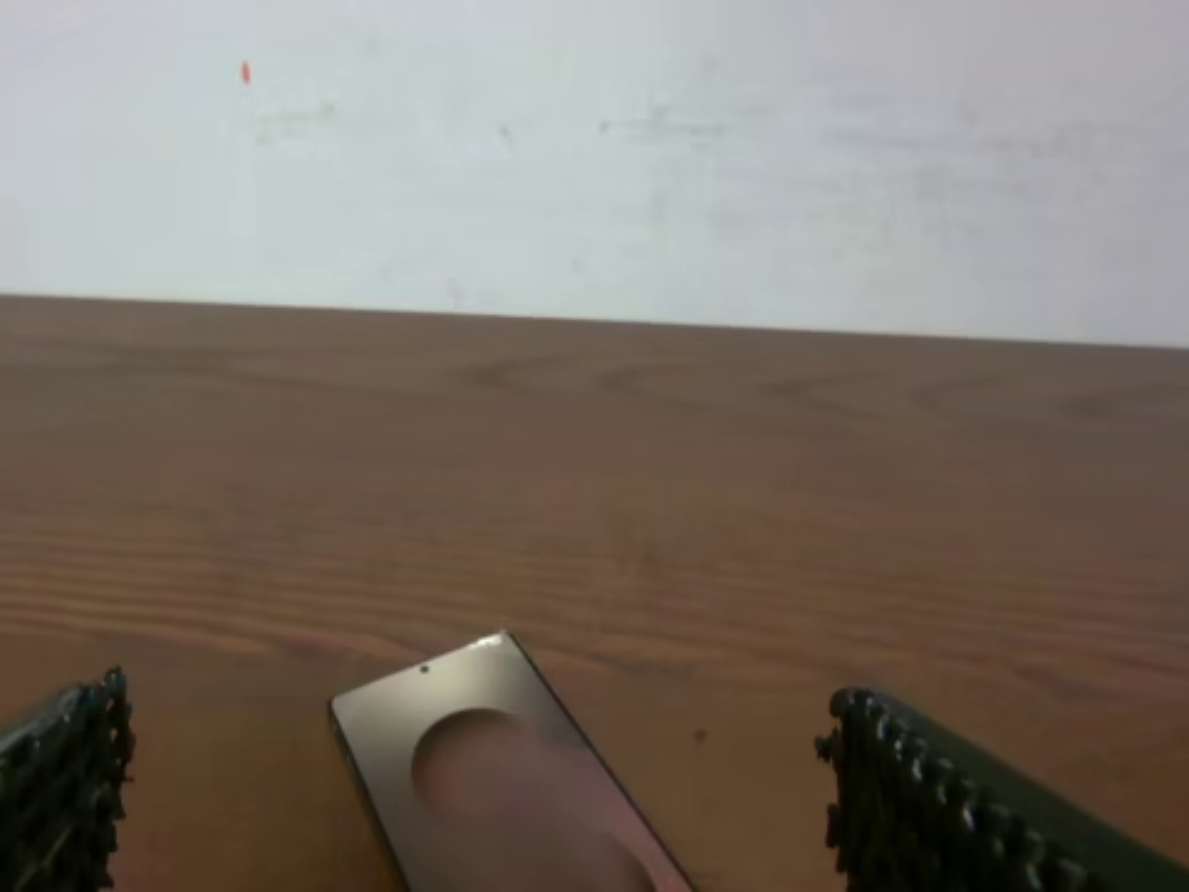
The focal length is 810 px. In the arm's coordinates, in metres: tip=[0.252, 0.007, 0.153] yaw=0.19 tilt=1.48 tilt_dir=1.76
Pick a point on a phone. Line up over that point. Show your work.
Phone: pixel (501, 806)
Spot straight below the gripper: below the image
Error right in the image ≈ 0.006 m
Error up in the image ≈ 0.096 m
Image right, in the arm's axes = (cos(yaw), sin(yaw)) = (cos(0.19), sin(0.19)) = (0.982, 0.189)
Image up, in the arm's axes = (-sin(yaw), cos(yaw)) = (-0.189, 0.982)
Move = error right × image right + error up × image up = 0.006 × (0.982, 0.189) + 0.096 × (-0.189, 0.982) = (-0.012, 0.095) m
New position = tip + move = (0.252, 0.007) + (-0.012, 0.095) = (0.240, 0.102) m
Distance to move = √((-0.012)² + 0.095²) = 0.096 m
Lined up before moving (within 0.02 m)? 0.096 ≥ 0.02, so no
